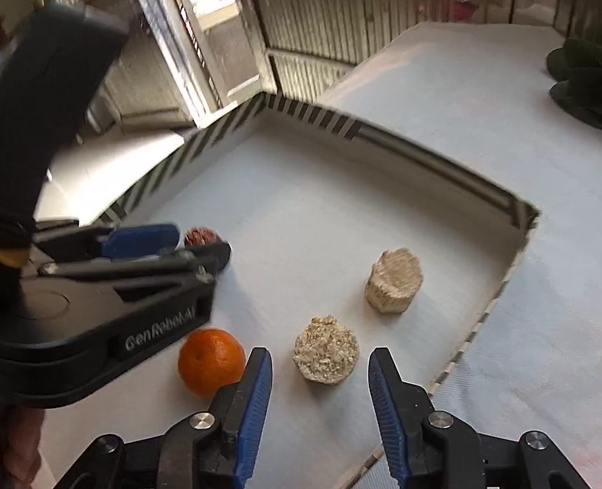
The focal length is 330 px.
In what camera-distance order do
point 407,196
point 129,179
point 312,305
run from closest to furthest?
point 312,305 < point 407,196 < point 129,179

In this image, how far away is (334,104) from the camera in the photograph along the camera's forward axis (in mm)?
286

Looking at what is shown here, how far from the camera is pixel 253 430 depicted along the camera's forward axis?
0.265 feet

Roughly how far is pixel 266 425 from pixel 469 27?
536mm

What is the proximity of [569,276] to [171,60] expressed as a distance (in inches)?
73.76

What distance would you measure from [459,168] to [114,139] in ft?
8.201

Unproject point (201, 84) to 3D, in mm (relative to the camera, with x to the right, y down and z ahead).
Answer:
(-579, -940, 1697)

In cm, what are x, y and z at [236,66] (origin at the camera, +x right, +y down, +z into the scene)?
(-39.8, -109.3, 177.4)

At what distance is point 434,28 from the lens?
0.371 metres

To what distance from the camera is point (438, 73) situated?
292 millimetres

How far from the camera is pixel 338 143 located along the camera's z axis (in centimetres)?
22.7

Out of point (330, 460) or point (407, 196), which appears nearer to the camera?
point (330, 460)

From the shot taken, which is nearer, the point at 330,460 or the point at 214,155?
the point at 330,460

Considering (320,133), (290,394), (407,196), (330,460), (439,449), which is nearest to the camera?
(439,449)

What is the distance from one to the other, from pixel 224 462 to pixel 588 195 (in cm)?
27.6

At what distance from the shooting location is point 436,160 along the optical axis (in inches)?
6.85

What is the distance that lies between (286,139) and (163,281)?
18.3 centimetres

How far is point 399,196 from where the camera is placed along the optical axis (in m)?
0.200

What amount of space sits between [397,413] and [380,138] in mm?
166

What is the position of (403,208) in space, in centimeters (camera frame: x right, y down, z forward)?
(6.3, -2.3, 19.5)

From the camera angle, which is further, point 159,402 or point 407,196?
point 407,196

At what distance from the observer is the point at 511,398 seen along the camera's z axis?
0.122m

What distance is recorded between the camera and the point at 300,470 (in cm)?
12.5
